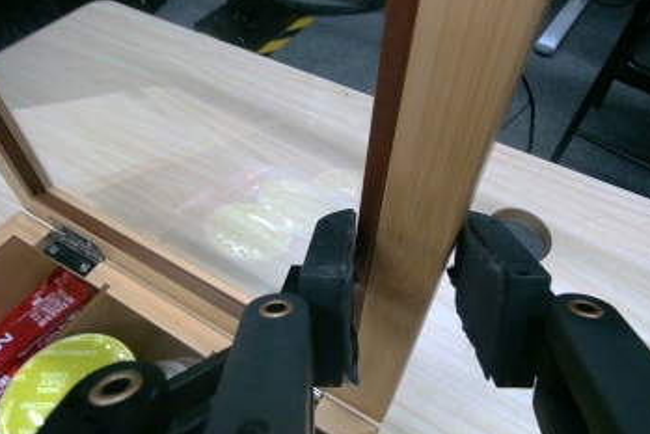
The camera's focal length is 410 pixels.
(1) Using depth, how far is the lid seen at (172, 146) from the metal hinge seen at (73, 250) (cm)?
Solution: They're about 16.2 centimeters apart.
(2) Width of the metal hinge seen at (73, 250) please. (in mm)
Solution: 16 millimeters wide.
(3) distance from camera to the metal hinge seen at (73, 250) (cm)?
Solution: About 21.4 centimeters from the camera.
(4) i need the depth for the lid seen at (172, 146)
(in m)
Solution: I'd estimate 0.354 meters.
